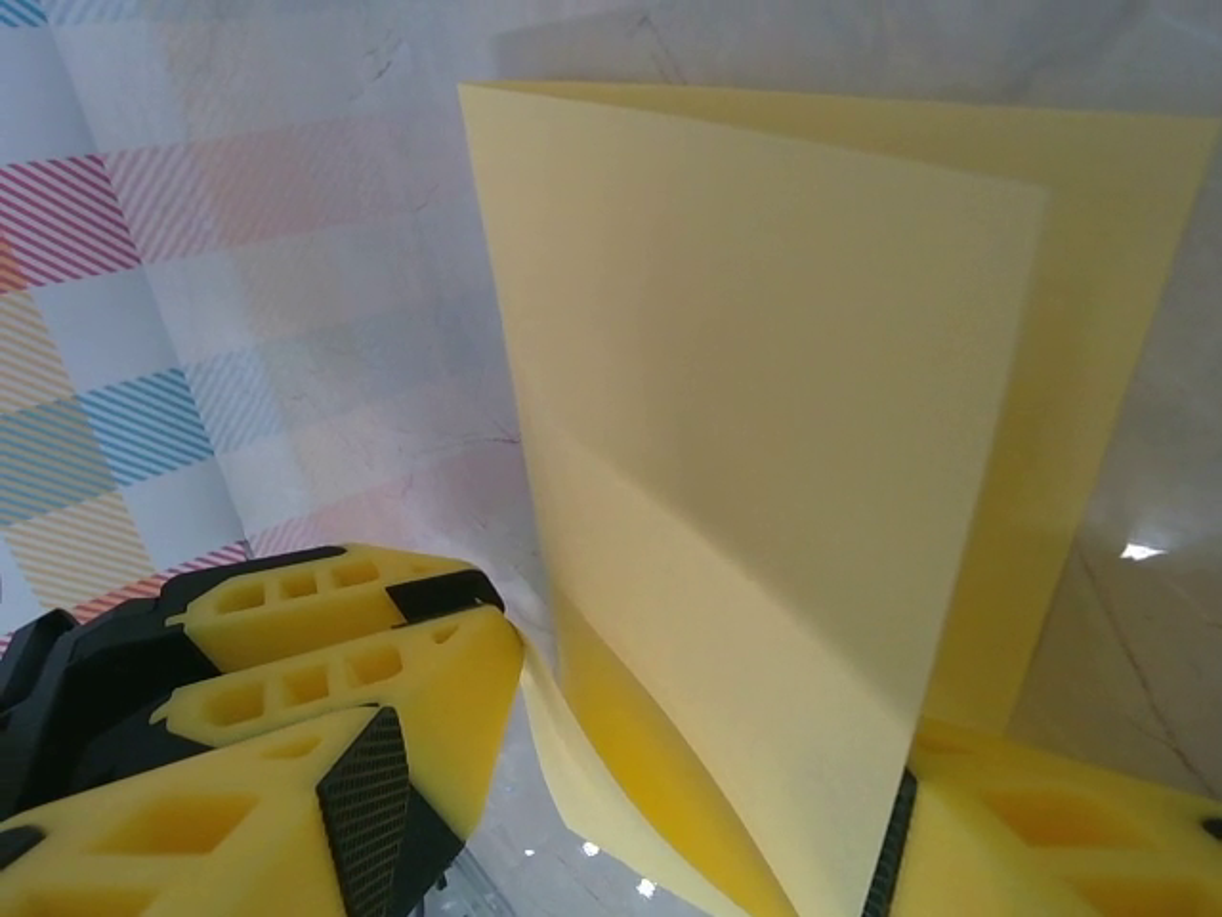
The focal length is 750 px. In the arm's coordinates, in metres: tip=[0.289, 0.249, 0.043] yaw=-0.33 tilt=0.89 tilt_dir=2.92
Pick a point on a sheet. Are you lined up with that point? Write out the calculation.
Sheet: pixel (764, 421)
Going straight down, the gripper lands at: (773, 633)
Gap right in the picture ≈ -0.007 m
Gap up in the picture ≈ 0.032 m
Picture right, in the arm's axes = (cos(yaw), sin(yaw)) = (cos(-0.33), sin(-0.33)) = (0.946, -0.324)
Picture up, in the arm's axes = (-sin(yaw), cos(yaw)) = (0.324, 0.946)
Move = gap right × picture right + gap up × picture up = -0.007 × (0.946, -0.324) + 0.032 × (0.324, 0.946) = (0.004, 0.033) m
New position = tip + move = (0.289, 0.249) + (0.004, 0.033) = (0.293, 0.282) m
Length of the move = √(0.004² + 0.033²) = 0.033 m
Lined up (within 0.02 m)? 0.033 ≥ 0.02, so no
